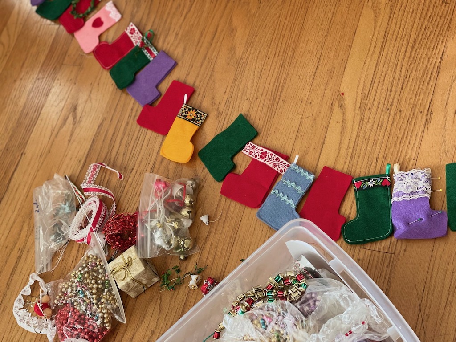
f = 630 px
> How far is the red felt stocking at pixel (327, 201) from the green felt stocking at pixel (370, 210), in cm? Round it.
6
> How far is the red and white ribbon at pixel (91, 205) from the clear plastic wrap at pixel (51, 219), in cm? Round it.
7
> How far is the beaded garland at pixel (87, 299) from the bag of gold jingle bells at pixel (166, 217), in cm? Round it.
16
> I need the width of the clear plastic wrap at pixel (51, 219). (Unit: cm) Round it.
6
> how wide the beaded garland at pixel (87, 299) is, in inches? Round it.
3
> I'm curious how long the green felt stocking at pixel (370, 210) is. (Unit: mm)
112
